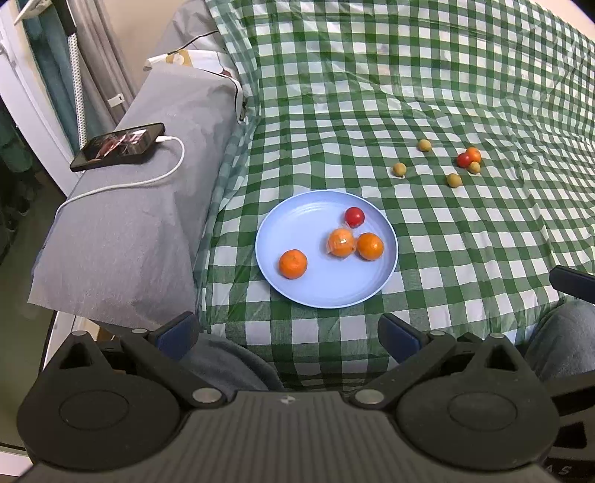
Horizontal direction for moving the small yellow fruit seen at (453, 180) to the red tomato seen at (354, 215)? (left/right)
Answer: Left.
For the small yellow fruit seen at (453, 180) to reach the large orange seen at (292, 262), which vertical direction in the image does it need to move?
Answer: Down.
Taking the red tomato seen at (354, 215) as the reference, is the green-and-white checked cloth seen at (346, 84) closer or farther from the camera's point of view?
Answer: Farther.
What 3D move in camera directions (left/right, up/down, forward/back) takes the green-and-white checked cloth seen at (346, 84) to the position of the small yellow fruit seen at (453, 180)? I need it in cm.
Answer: Right 16.6 centimetres / down 28.0 centimetres / back 15.1 centimetres.
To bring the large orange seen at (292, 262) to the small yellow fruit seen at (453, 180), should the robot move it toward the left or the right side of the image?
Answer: Right.
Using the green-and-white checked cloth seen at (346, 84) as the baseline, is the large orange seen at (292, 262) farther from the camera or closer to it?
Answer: Closer.
